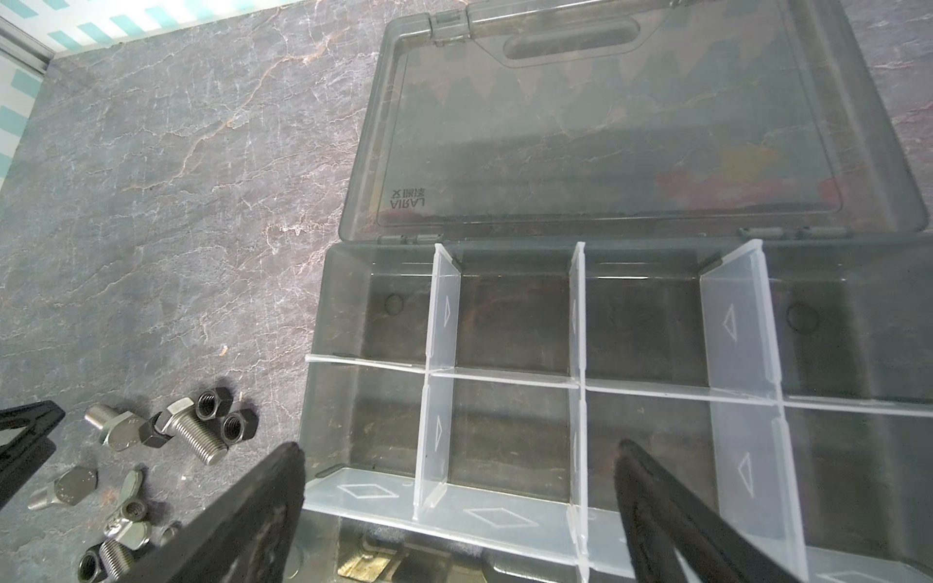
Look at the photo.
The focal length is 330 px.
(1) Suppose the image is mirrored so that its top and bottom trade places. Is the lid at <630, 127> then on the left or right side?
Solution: right
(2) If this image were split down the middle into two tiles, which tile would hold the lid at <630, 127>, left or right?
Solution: right
